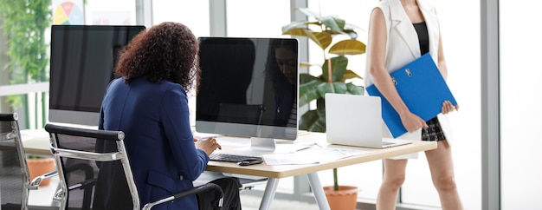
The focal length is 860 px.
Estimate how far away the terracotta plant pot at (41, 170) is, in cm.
656.2
